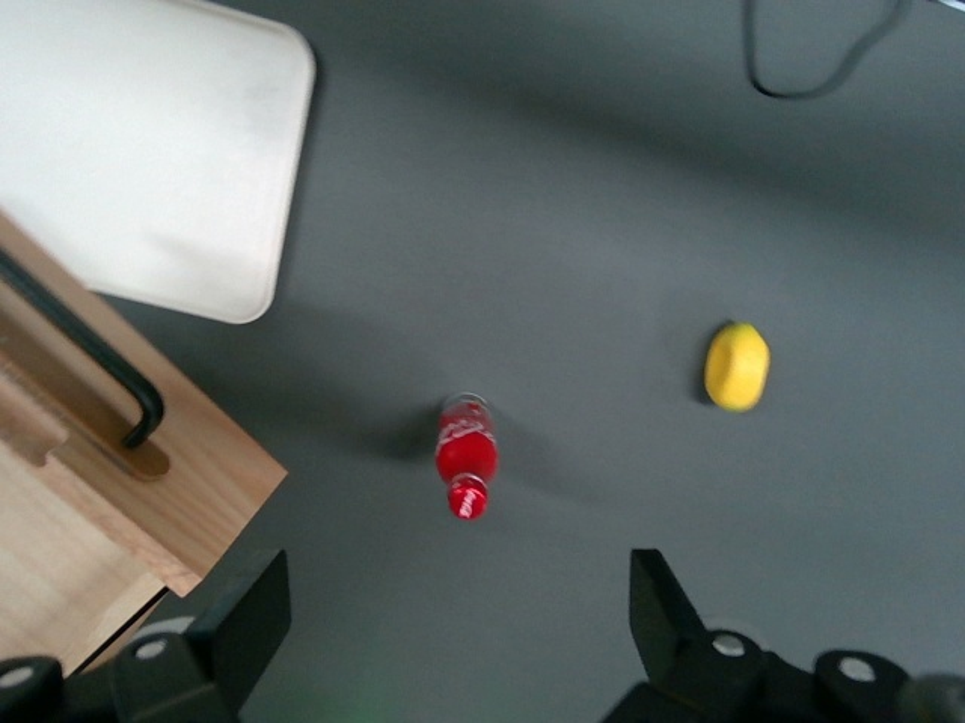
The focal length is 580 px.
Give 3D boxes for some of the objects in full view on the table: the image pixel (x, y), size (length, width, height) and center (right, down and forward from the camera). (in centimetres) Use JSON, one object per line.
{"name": "red soda bottle", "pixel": [466, 449], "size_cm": [4.6, 4.4, 18.9], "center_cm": [-1.3, 6.8, 50.4]}
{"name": "yellow lemon", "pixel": [738, 359], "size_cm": [8.1, 4.5, 5.1], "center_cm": [24.7, 0.3, 56.9]}

